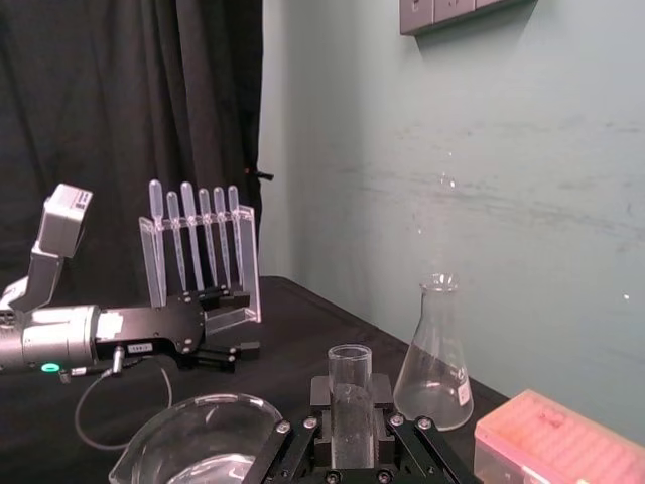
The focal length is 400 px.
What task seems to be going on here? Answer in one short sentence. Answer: Robot grippers appear to be handling labware, with one holding a clear tube and another near a rack of droppers.
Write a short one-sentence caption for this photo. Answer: A robotic lab setup on a black-covered table beside a pale green wall.
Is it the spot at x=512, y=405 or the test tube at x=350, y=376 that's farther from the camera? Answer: Measured from the camera, the farther of the spot at x=512, y=405 and the test tube at x=350, y=376 is the spot at x=512, y=405.
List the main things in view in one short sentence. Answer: There is a robot arm, a rack of plastic pipettes, a glass dish, a clear tube in a black gripper, a conical flask, a box with a pink lid and a dark curtain.
